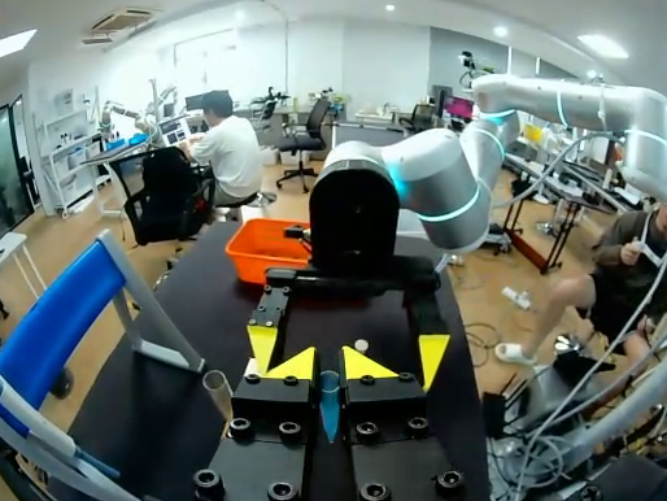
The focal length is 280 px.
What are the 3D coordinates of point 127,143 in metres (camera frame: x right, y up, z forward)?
(-2.407, 1.254, 2.386)

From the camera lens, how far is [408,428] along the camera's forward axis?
2.64 inches

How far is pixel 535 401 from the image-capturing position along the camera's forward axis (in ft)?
2.543

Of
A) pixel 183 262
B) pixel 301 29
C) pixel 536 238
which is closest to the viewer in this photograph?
pixel 183 262

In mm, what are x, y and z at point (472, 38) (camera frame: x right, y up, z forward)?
(2648, 3960, 3513)

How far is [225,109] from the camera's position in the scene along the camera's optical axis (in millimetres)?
1640

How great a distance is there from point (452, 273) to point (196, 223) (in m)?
1.702

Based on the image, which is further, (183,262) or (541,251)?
(541,251)

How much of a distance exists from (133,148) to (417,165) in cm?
311.3

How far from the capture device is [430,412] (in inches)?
14.38

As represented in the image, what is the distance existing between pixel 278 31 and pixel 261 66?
77.0 cm

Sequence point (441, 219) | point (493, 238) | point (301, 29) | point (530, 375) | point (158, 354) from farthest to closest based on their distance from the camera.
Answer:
point (301, 29), point (493, 238), point (530, 375), point (158, 354), point (441, 219)

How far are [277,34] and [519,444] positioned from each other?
5951 millimetres

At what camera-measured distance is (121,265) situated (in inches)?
10.97

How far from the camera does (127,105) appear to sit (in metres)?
1.802

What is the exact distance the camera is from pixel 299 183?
3119 mm

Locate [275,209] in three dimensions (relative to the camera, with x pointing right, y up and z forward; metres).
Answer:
(-0.550, 0.390, 2.577)

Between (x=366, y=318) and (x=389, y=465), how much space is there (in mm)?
489

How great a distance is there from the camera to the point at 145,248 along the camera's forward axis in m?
1.997

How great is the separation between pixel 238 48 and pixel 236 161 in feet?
13.354

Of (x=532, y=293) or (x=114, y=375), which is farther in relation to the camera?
(x=532, y=293)

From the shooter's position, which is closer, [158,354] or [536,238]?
[158,354]

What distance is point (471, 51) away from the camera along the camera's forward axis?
12.085 ft
